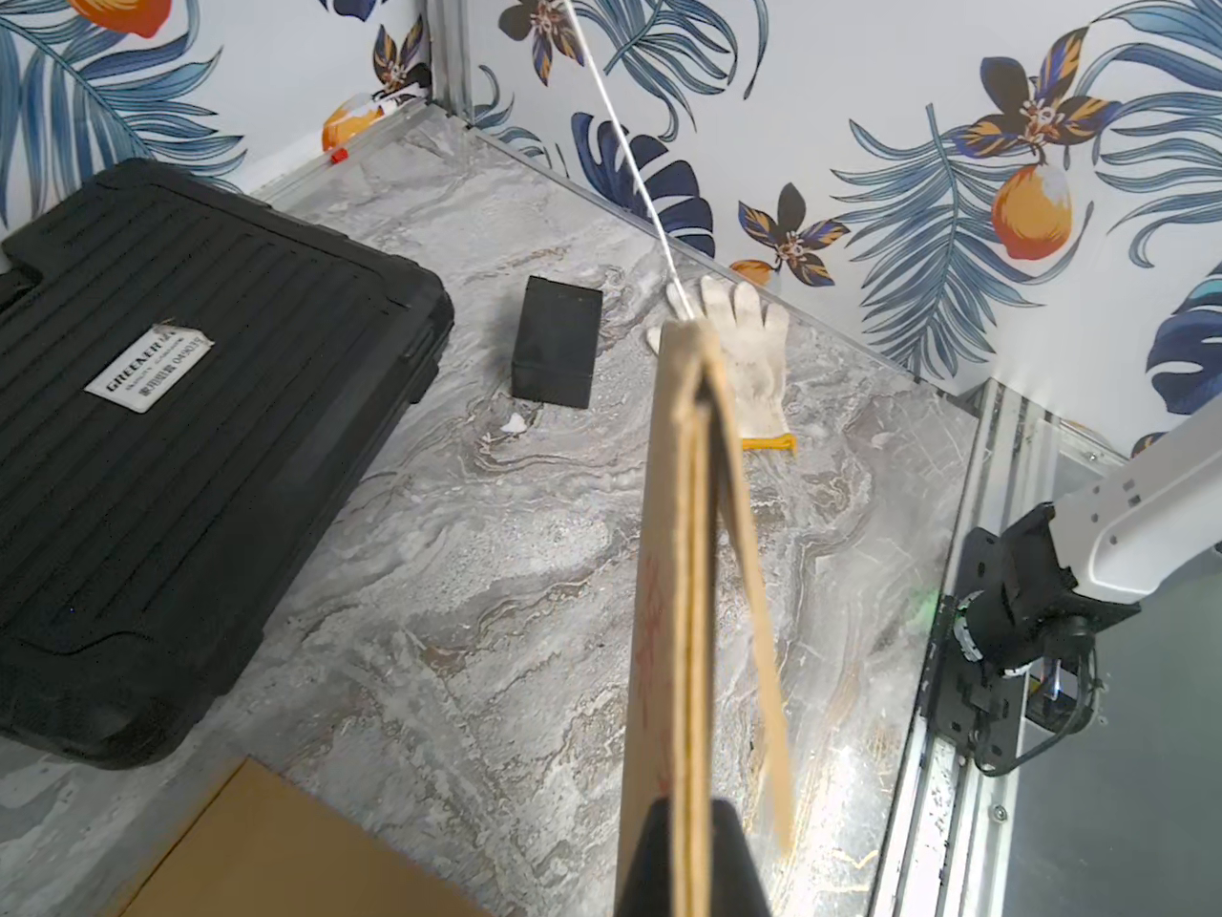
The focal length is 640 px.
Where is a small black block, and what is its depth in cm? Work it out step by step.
Location: (562, 312)
Opposite edges: (547, 403), (566, 285)
Apparent span = sqrt((566 - 547)^2 + (403 - 285)^2) = 120 px
Physical span ≈ 10.8 cm
Depth = focal length * physical span / apparent span = 640 * 10.8 / 120 = 57.6 cm
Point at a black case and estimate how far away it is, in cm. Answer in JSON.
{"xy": [53, 551], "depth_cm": 35.1}
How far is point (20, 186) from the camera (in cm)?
46.8
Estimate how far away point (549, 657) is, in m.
0.46
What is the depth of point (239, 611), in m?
0.37
